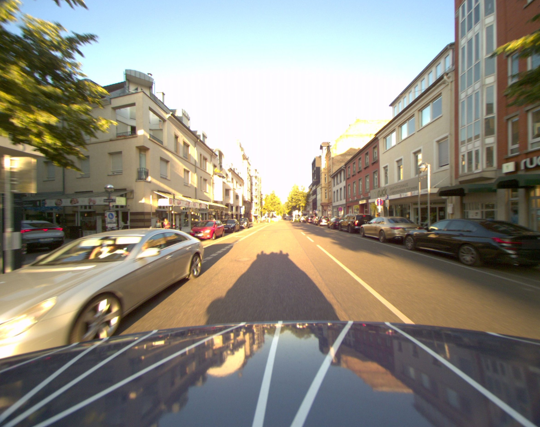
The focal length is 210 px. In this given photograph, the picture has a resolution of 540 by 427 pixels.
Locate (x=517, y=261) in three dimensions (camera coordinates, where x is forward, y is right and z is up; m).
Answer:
(4.92, 6.30, -1.22)

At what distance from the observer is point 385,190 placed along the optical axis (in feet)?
57.2

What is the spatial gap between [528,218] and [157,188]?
2132cm

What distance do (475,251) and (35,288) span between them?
9.40 m

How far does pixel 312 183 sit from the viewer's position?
75.8 meters

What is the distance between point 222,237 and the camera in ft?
57.4

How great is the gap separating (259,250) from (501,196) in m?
11.5

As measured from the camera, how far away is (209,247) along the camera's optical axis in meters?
12.2

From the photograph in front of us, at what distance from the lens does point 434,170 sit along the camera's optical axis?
13310mm

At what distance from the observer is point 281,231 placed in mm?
21392

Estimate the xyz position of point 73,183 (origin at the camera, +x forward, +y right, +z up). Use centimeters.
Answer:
(1734, -1546, 239)

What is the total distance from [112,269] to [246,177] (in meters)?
50.1

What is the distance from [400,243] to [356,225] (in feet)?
17.5

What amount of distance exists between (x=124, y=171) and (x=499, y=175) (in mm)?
22084

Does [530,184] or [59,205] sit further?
[59,205]

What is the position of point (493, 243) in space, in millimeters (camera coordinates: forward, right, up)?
(5147, 5880, -786)

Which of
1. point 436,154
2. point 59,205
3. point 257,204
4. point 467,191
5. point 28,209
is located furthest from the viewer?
point 257,204

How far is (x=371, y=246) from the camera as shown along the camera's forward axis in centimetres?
1045

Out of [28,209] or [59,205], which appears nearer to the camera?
[59,205]

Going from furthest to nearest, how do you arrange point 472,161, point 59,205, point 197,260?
1. point 59,205
2. point 472,161
3. point 197,260

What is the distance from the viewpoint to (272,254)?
8.74 meters

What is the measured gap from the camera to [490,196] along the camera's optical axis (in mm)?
9612

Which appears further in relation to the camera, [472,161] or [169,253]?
[472,161]
